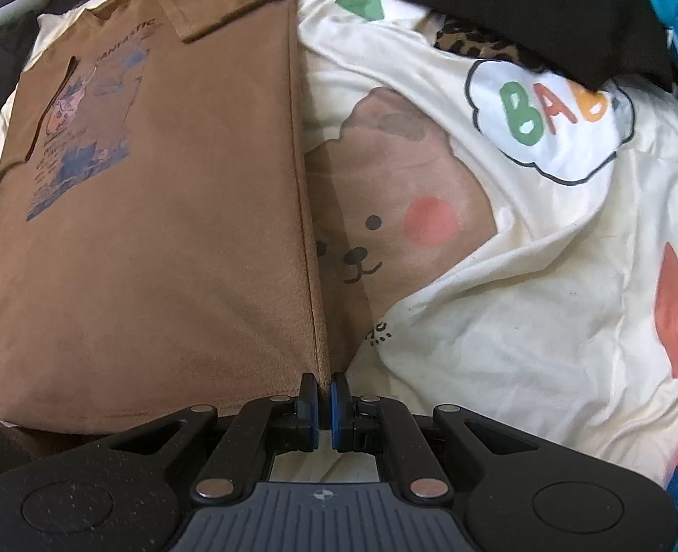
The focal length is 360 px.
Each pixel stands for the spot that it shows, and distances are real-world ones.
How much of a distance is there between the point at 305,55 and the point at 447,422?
31.6 centimetres

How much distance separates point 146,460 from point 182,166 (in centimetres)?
27.8

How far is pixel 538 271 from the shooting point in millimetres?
212

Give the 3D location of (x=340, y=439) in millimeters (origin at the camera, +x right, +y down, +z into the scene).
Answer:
(1, 45, 95)

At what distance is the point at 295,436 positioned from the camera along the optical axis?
91 millimetres

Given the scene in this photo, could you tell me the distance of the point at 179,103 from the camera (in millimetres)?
309

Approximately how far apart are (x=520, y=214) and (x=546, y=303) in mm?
60

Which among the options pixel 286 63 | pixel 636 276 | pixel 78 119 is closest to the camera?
pixel 636 276

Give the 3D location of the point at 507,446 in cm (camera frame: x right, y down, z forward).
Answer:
(4.1, 4.0, 7.3)

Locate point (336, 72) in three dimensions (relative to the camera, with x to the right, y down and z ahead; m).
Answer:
(-0.001, -0.169, 0.268)

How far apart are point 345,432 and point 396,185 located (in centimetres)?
19.4

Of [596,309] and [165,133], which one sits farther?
[165,133]

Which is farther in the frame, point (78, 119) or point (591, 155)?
point (78, 119)

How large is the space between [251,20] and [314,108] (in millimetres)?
161

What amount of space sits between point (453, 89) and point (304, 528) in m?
0.28

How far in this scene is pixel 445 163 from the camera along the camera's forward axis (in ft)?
0.80

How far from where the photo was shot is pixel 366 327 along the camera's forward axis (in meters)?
0.24

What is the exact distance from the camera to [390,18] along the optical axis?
27.7cm

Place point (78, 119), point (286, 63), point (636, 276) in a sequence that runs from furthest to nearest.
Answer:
point (78, 119), point (286, 63), point (636, 276)

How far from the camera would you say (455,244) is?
232mm

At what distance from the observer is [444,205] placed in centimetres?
23.9

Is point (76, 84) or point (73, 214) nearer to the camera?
point (73, 214)

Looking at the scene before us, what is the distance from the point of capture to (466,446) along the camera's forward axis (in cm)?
7.1
